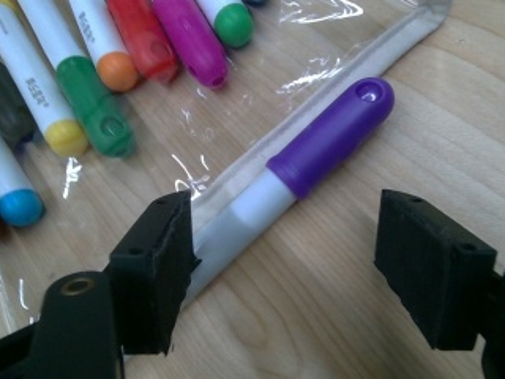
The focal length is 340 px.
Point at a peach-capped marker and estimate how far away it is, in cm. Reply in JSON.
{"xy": [111, 59], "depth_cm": 13.5}
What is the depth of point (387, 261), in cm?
8.6
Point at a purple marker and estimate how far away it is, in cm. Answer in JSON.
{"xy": [336, 131], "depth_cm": 11.0}
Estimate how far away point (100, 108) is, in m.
0.131
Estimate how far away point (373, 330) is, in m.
0.104
